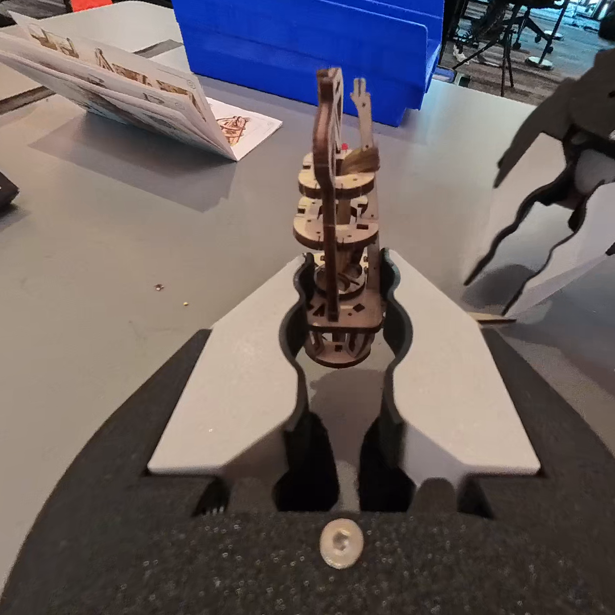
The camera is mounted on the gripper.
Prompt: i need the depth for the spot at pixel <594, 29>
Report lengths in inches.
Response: 156.8 inches.

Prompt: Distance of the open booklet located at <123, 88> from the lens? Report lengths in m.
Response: 0.266 metres.

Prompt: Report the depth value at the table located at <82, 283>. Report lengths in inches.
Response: 9.1 inches.

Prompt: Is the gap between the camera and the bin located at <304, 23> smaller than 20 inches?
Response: Yes.

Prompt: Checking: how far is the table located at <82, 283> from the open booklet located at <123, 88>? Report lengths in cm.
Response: 14.5 centimetres.

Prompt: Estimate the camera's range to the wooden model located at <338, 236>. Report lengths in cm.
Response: 11.5 centimetres.

